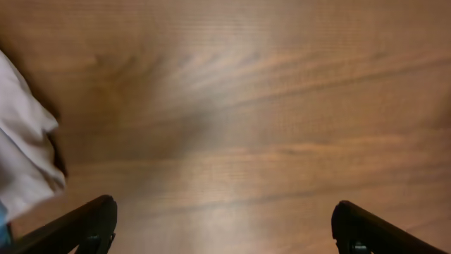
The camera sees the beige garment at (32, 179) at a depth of 22.0 cm.
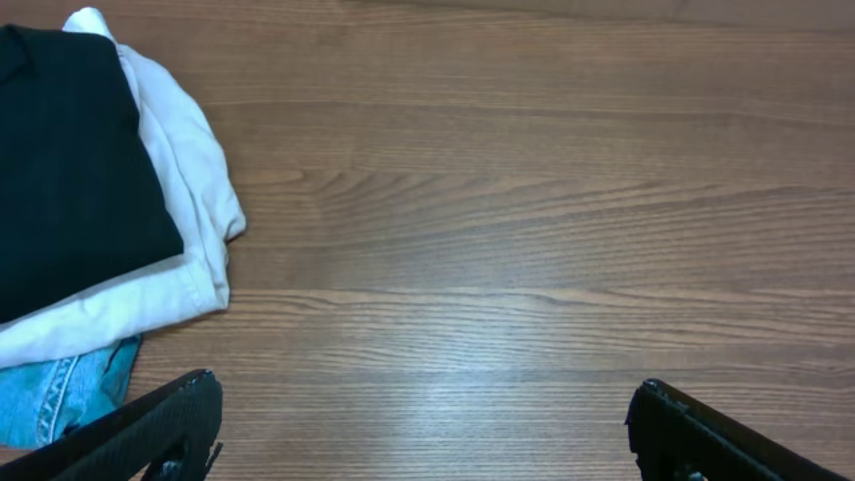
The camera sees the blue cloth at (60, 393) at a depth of 29.4 cm.
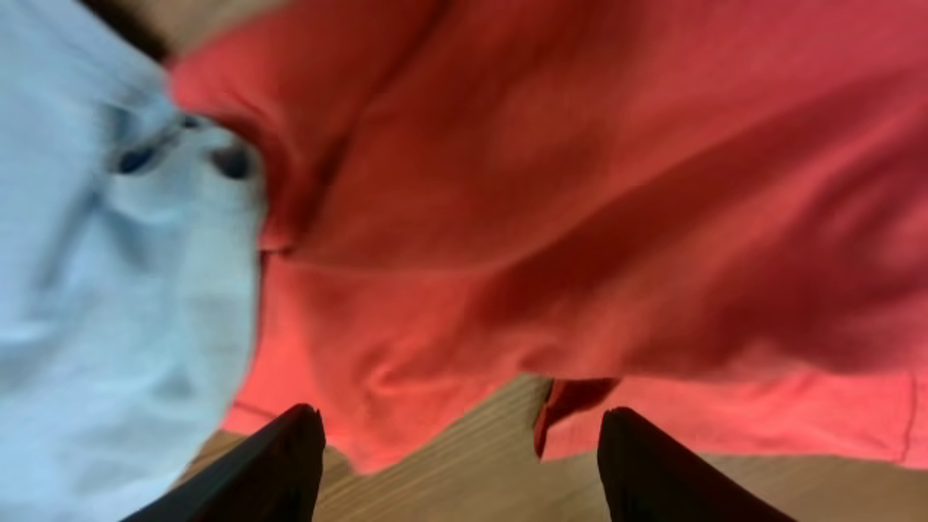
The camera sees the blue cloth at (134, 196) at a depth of 12.9 cm.
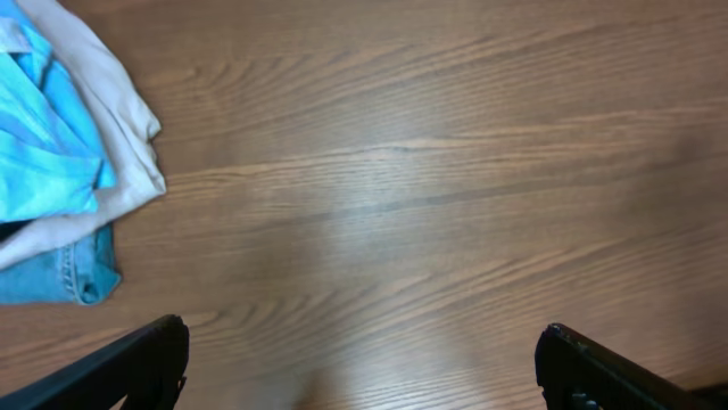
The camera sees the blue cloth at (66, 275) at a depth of 36.8 cm.
